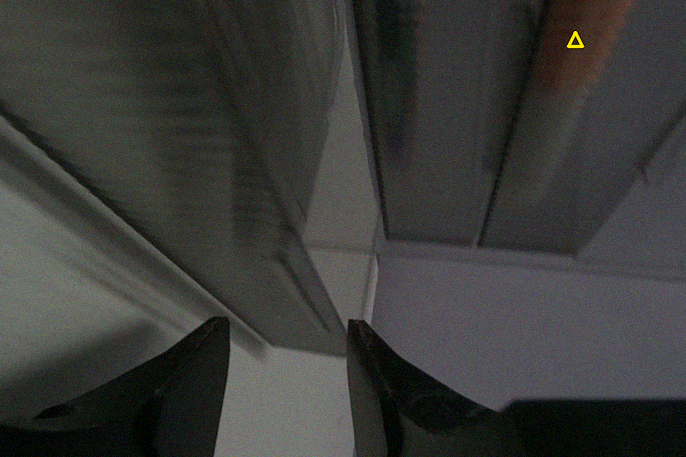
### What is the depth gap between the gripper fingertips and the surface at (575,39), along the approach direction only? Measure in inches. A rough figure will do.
Close to 2 inches.

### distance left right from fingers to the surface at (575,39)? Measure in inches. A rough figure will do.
Should be 3 inches right.

